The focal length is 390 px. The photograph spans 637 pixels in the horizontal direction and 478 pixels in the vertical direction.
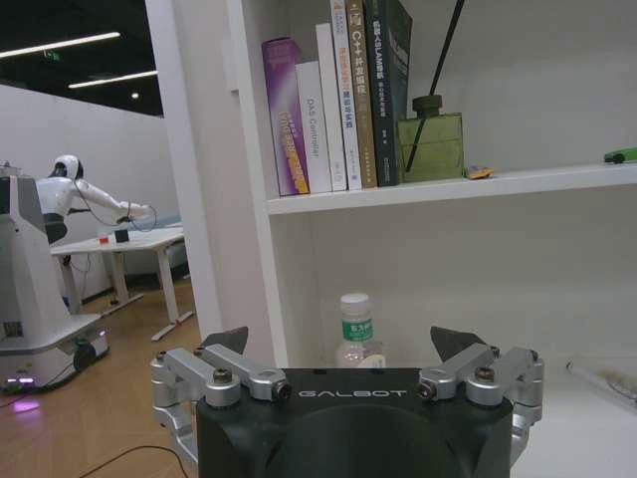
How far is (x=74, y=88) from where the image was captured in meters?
5.330

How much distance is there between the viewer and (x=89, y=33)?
5.105 m

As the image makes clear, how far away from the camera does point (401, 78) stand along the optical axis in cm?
58.9

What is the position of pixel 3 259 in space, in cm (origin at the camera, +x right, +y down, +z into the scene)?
(-180.9, 8.3, 221.1)

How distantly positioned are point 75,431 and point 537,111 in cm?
229.5

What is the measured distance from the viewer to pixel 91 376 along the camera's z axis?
96.37 inches

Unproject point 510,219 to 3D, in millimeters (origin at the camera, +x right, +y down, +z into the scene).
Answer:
(324, -43, 666)

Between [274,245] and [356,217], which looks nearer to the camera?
[274,245]

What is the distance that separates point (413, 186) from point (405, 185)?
40mm

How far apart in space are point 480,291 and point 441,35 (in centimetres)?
43.8

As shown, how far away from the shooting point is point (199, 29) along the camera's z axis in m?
0.703

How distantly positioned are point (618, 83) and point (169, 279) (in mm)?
3022

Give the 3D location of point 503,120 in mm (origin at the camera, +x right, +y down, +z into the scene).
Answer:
(300, -203, 638)

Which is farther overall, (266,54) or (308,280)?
(308,280)

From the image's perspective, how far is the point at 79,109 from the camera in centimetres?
413.1

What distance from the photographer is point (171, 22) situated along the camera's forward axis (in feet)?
2.300

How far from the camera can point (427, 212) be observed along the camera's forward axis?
0.688 metres

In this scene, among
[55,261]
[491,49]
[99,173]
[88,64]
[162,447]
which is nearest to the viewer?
[491,49]

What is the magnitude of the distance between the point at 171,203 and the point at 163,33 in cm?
495.9

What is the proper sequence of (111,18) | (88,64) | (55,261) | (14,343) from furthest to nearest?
1. (88,64)
2. (111,18)
3. (55,261)
4. (14,343)

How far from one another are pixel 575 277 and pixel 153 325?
3.191 meters

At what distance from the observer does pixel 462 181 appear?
0.467m

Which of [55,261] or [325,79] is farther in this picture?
[55,261]
